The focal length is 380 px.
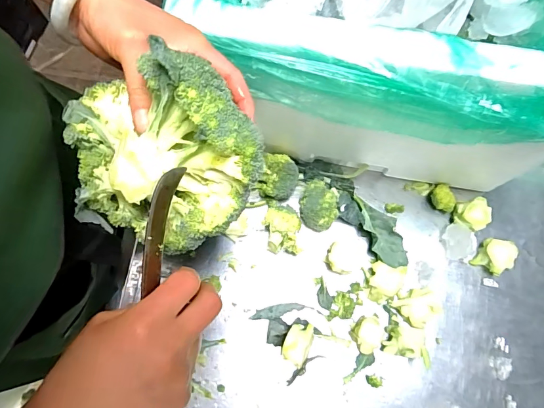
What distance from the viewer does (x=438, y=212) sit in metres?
0.536

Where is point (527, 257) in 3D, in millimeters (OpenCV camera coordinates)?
(346, 72, 515)

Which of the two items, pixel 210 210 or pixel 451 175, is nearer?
pixel 210 210

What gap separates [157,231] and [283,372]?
32.2cm

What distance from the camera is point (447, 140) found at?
1.189ft

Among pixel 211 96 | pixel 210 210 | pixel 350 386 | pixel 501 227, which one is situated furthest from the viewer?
pixel 501 227

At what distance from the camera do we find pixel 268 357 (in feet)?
1.581

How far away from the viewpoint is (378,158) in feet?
1.648

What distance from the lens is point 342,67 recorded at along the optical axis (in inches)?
12.39

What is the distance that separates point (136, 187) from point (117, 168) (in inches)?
0.76

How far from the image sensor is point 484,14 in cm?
45.0

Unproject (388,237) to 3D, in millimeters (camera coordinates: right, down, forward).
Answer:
(157, 46, 512)

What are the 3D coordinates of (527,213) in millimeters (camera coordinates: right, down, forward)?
(359, 13, 534)

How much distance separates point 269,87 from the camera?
1.156 ft

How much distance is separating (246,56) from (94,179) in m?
0.160

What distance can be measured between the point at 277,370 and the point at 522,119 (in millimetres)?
380

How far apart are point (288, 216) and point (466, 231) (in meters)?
0.240

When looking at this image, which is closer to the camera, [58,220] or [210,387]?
[58,220]

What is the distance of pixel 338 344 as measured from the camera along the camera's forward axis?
48.6 cm

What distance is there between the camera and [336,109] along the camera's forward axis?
360 millimetres

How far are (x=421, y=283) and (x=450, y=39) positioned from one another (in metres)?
0.317

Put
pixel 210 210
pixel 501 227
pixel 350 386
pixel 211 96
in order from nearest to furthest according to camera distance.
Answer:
pixel 211 96 → pixel 210 210 → pixel 350 386 → pixel 501 227
